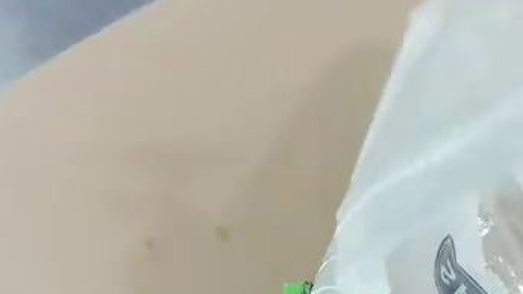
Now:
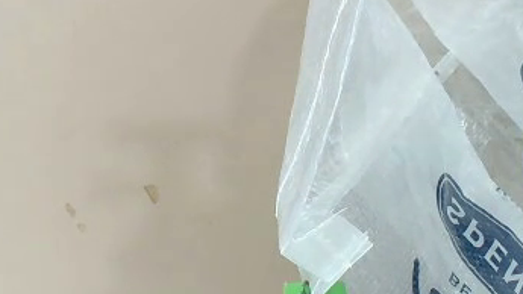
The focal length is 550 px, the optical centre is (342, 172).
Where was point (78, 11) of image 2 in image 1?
[168, 72]
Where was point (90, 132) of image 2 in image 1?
[174, 180]
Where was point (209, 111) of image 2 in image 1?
[282, 172]
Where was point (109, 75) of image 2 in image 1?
[195, 132]
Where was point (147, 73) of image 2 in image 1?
[229, 134]
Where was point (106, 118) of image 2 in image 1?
[190, 170]
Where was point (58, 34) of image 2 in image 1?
[149, 91]
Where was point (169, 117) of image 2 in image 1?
[245, 174]
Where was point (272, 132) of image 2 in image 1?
[334, 194]
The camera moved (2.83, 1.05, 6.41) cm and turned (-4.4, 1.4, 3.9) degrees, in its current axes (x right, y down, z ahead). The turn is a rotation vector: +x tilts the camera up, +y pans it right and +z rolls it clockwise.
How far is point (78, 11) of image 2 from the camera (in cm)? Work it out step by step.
In image 1: (168, 72)
Lens distortion: too large to triangulate
Depth: about 33.1 cm
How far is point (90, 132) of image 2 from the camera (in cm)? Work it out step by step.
In image 1: (174, 180)
Lens distortion: too large to triangulate
Depth: about 33.6 cm
